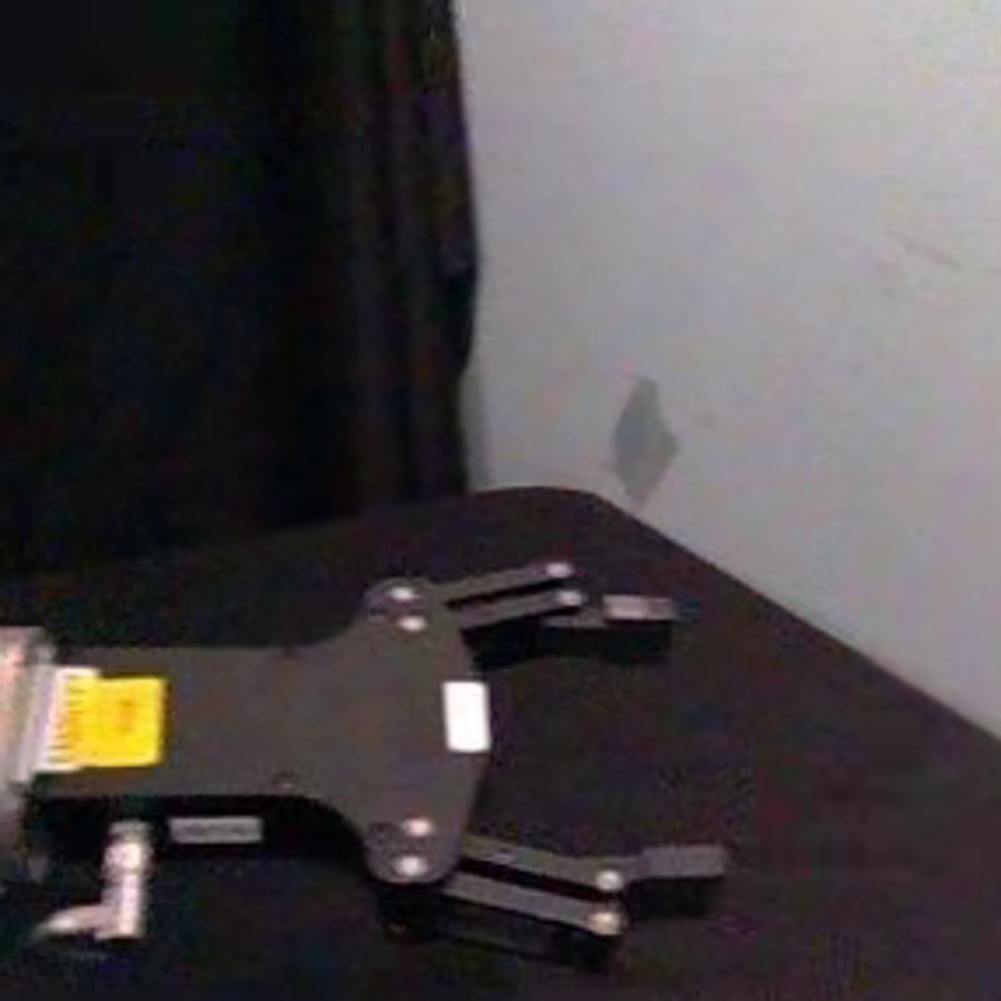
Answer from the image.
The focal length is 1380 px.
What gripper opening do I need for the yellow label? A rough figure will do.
around 22 mm
